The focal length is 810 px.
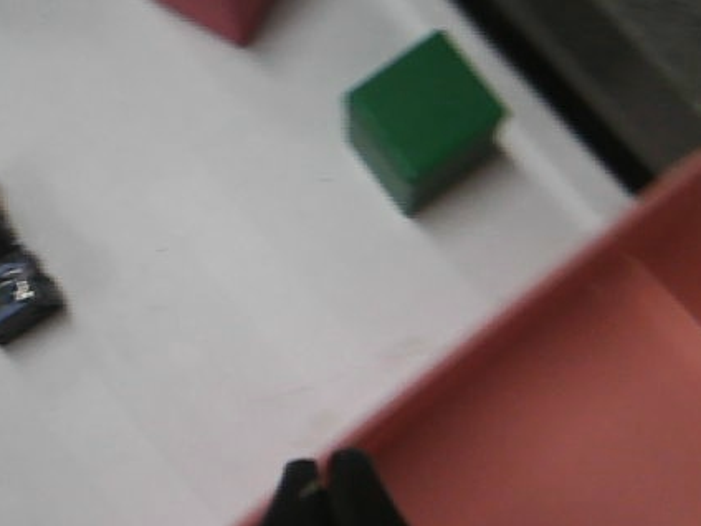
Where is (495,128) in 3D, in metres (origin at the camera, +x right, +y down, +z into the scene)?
(0.056, -0.052, 0.318)

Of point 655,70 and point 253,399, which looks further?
point 253,399

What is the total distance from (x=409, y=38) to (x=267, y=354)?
0.153 meters

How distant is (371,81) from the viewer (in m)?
0.314

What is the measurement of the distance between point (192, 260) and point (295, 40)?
109 mm

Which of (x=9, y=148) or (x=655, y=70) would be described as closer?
(x=655, y=70)

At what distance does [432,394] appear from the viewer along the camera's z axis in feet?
0.959

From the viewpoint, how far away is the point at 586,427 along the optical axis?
330 mm

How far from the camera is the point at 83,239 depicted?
35.6cm

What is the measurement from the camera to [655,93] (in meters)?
0.273

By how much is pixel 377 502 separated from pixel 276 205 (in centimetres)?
26.7

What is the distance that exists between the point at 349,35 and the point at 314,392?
0.522ft

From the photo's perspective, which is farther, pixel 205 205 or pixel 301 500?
pixel 205 205

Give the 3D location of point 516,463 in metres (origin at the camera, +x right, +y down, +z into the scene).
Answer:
(0.067, 0.082, 0.328)

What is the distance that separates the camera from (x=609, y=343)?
1.102ft

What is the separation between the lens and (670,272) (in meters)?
0.326

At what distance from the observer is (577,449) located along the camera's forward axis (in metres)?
0.328

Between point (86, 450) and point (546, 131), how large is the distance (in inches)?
9.43

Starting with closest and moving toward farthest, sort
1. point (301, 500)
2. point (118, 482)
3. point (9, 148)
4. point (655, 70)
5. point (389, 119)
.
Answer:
point (301, 500)
point (655, 70)
point (389, 119)
point (118, 482)
point (9, 148)

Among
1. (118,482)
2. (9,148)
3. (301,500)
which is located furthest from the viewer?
(9,148)

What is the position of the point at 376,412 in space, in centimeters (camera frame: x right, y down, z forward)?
(0.8, 4.6, 24.6)

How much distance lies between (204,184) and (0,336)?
10.7 centimetres

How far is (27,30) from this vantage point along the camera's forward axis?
37.3cm
